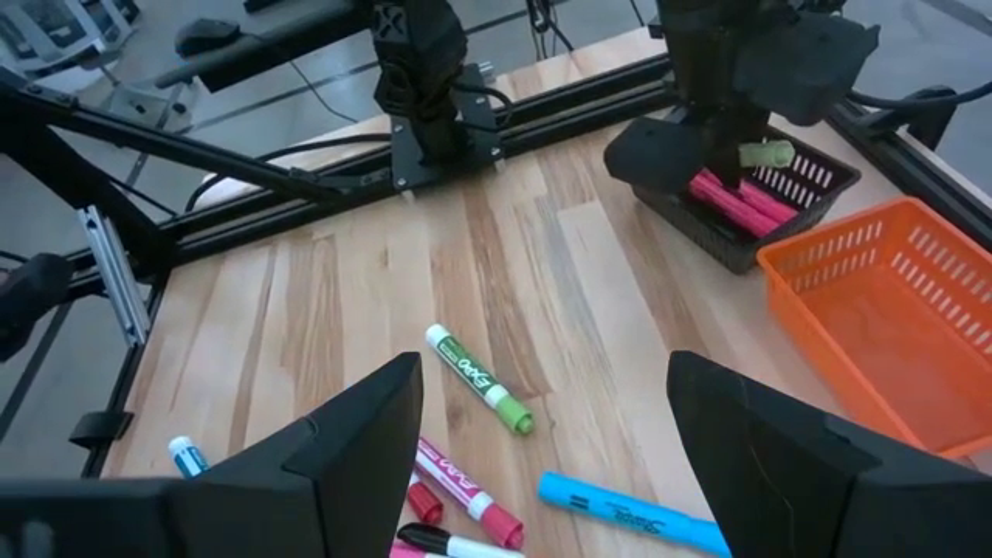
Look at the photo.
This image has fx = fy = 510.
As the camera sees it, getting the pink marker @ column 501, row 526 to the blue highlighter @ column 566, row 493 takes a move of 4 cm to the right, 2 cm up and 0 cm forward.
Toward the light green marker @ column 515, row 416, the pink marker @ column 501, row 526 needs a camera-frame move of 1 cm to the right, 6 cm up and 4 cm forward.
